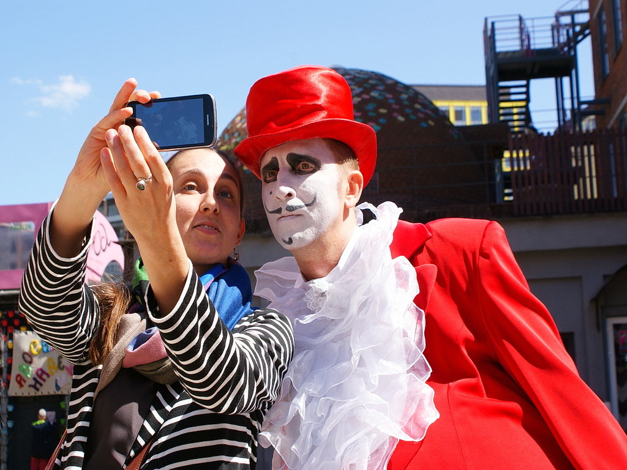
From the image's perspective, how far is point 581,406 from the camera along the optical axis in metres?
1.86

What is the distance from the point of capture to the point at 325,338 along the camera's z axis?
204 cm

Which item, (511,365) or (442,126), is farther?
(442,126)

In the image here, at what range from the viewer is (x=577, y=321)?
8.43 metres

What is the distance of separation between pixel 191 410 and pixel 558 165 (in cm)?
845

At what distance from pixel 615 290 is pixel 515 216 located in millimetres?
1609

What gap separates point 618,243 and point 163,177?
8.15 meters

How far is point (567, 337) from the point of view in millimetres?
8688

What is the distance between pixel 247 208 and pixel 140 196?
129cm

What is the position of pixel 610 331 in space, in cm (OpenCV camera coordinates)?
(384, 125, 843)

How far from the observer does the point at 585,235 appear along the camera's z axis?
8.45 meters

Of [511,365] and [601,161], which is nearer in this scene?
[511,365]

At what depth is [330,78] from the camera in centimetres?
232

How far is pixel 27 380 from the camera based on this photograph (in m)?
9.30

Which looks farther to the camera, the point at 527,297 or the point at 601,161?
the point at 601,161

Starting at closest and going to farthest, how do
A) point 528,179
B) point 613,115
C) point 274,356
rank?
point 274,356 → point 528,179 → point 613,115

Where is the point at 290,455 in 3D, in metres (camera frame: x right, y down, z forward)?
(-0.07, 0.64, 1.91)

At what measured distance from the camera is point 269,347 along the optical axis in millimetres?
1686

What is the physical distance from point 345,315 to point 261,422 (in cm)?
42

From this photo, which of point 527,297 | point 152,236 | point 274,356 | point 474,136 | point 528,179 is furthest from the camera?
point 474,136

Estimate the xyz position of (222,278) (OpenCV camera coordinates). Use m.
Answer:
(-0.28, 0.14, 2.02)

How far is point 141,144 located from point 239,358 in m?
0.53

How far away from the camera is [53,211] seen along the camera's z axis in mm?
1753
